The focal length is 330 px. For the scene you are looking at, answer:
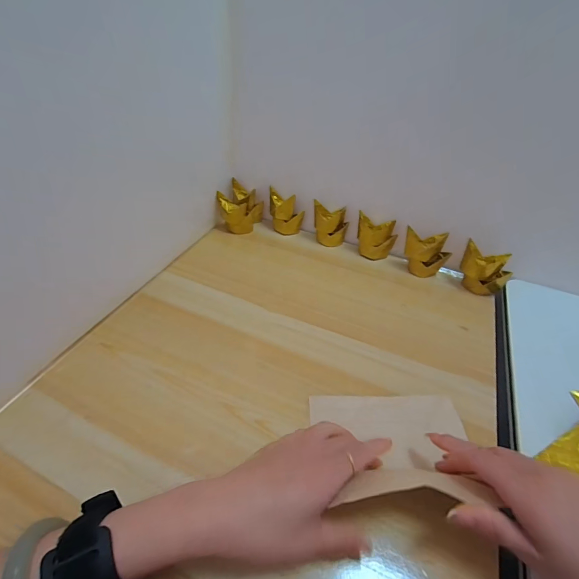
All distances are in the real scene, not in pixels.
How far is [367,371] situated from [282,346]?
102 millimetres

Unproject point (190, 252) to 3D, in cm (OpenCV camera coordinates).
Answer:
(-16.0, -6.1, 53.2)

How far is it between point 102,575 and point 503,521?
0.25 meters

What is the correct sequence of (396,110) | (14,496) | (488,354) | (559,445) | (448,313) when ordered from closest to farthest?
(14,496)
(559,445)
(488,354)
(448,313)
(396,110)

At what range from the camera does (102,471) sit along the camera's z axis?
0.937 feet

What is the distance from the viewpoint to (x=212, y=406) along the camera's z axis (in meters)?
0.33

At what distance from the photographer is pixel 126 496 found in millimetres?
272

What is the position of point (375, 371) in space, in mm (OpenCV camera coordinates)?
(97, 93, 371)

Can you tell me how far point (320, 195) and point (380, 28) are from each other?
1.076 ft

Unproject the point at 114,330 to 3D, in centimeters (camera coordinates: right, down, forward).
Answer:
(-21.4, 5.0, 40.0)

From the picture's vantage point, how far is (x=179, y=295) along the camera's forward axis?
448mm

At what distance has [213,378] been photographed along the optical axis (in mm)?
358

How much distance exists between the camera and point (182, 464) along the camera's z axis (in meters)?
0.29

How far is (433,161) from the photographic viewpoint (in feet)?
2.21

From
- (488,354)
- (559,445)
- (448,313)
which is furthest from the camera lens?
(448,313)

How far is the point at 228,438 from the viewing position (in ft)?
1.02

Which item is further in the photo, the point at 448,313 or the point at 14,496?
the point at 448,313

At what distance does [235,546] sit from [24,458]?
0.22m

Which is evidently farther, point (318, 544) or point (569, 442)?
point (569, 442)

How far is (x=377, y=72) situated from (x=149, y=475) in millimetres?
744

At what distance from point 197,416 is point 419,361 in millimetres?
256

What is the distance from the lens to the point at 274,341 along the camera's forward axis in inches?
15.66

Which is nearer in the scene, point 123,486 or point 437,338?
point 123,486
